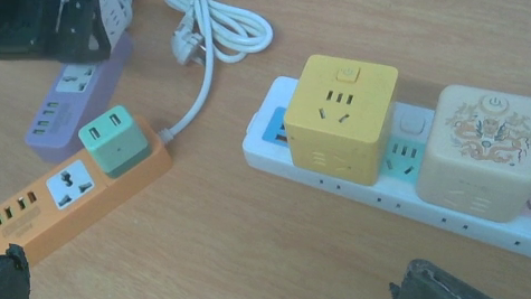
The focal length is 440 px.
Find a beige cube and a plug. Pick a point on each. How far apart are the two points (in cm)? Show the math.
Beige cube: at (486, 147), depth ≈ 23.5 cm
Plug: at (340, 112), depth ≈ 26.8 cm
Offset in the image plane ≈ 7.2 cm
Depth offset = 26.8 - 23.5 = 3.3 cm
Straight-line distance = sqrt(offset in the image plane^2 + depth offset^2) = sqrt(7.2^2 + 3.3^2) = 7.9 cm
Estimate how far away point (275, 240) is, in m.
0.32
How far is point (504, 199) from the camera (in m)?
0.24
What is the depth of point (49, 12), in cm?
33.4
